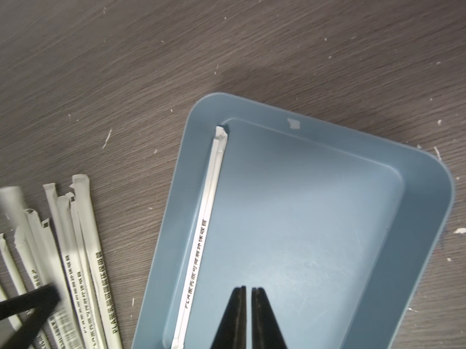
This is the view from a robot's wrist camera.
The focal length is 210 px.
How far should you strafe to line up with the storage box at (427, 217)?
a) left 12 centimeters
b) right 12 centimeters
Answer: b) right 12 centimeters
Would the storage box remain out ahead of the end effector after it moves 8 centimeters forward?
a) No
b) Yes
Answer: a) No
